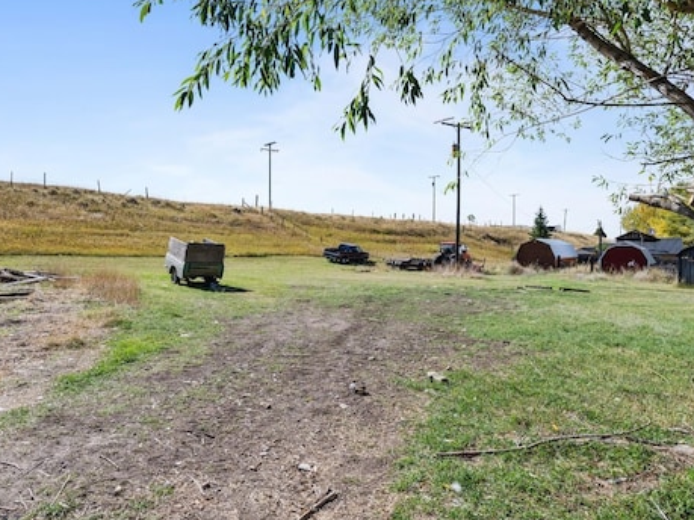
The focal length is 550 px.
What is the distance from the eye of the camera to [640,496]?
4008mm

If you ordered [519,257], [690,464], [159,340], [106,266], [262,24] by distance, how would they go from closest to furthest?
[262,24]
[690,464]
[159,340]
[106,266]
[519,257]

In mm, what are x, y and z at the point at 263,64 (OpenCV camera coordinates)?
(-558, -1309, 3587)

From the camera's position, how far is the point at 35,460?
169 inches

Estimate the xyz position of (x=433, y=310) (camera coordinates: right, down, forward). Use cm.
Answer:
(222, 130, 1428)

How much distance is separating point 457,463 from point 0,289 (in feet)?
48.2

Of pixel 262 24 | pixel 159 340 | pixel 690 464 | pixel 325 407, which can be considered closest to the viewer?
pixel 262 24

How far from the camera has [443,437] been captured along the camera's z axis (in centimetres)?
509

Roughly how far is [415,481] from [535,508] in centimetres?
85

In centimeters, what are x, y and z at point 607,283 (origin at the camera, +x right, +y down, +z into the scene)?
(1298, 115, 2799)

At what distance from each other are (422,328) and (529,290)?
10347 millimetres

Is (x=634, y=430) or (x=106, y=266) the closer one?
(x=634, y=430)

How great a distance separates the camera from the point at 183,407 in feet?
18.8

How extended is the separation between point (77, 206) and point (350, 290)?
5728 cm

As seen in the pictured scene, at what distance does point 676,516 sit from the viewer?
377 centimetres

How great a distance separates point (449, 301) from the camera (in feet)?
53.5

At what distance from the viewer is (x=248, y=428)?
5237 millimetres

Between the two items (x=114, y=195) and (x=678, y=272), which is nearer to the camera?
(x=678, y=272)

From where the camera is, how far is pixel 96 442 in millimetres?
4701

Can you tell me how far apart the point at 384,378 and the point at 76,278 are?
1456 cm

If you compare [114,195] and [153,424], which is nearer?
[153,424]

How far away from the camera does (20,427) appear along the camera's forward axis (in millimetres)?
5019

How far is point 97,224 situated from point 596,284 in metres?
49.6
